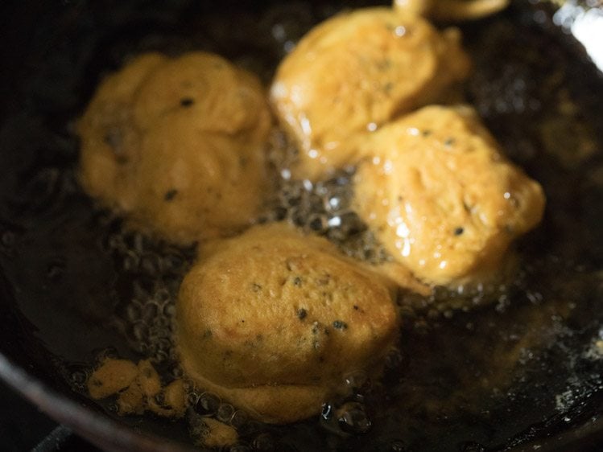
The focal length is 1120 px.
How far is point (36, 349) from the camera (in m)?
0.366
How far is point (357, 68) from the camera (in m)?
0.411
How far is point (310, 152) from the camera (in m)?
0.417
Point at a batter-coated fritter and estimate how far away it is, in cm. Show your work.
Pixel: (281, 322)
Edge pixels: (178, 323), (395, 320)
Size in the image = sqrt((395 - 178)^2 + (323 - 320)^2) = 217 px
Actual size: about 7.0 cm
Depth = focal length * actual size / size in the image = 1120 * 7.0 / 217 = 36.1 cm
